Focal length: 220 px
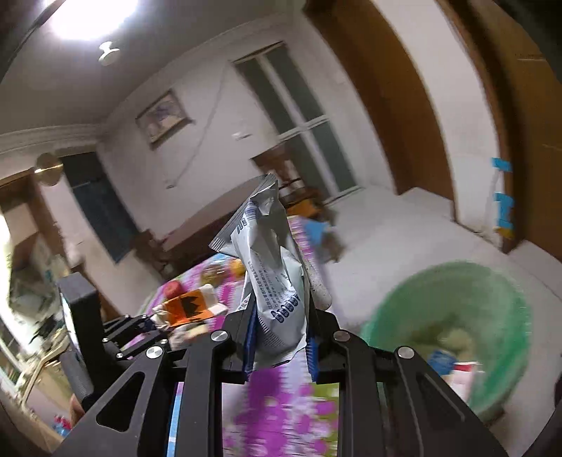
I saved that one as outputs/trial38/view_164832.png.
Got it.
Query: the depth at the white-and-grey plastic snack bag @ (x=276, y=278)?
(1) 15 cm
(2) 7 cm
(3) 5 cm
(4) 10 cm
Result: 4
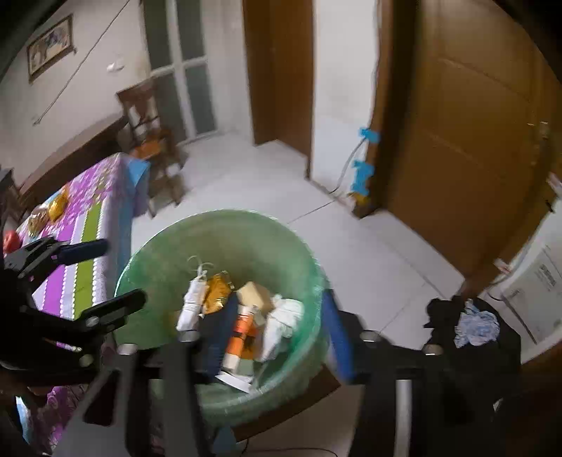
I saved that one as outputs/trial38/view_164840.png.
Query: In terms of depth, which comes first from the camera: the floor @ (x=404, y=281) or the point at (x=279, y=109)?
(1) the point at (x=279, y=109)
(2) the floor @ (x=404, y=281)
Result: 2
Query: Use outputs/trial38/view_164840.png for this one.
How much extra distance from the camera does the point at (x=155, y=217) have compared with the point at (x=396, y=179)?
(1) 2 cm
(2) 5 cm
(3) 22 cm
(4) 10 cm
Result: 3
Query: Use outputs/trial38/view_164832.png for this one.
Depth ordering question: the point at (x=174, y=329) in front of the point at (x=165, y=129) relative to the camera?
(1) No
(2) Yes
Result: 2
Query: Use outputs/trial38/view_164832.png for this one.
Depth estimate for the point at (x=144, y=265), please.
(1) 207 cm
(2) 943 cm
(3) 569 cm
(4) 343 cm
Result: 1
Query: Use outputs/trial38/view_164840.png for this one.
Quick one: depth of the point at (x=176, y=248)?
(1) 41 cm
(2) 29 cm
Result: 2
